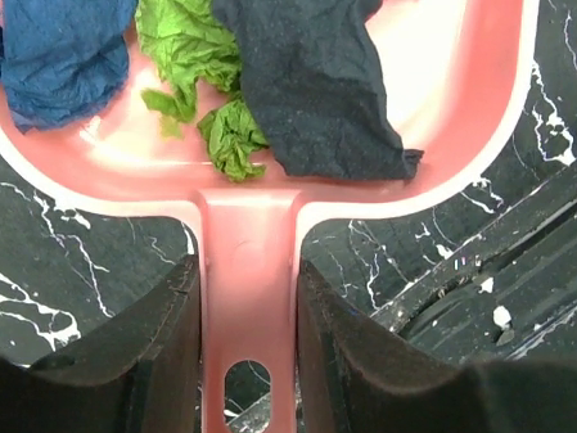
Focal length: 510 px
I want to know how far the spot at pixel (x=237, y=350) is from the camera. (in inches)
~5.2 in
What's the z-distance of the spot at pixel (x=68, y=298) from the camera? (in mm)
~324 mm
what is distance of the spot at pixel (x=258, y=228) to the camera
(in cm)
~13.2 cm
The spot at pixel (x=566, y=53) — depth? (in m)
~0.336 m
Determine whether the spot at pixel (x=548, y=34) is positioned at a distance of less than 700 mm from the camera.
yes
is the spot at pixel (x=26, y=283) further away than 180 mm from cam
yes
